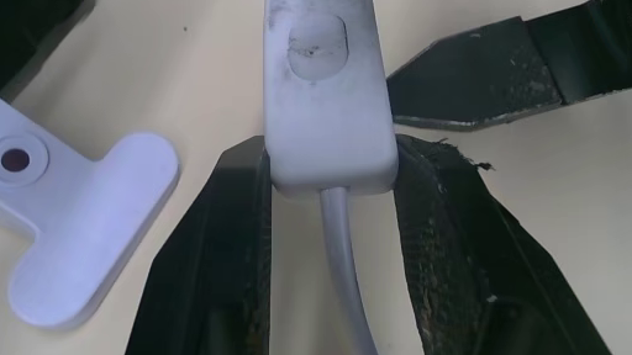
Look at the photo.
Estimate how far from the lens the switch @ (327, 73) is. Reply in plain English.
The camera sees the switch @ (327, 73) at a depth of 10.0 cm.

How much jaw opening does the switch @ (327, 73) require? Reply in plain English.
The span of the switch @ (327, 73) from edge to edge is 1.2 cm.

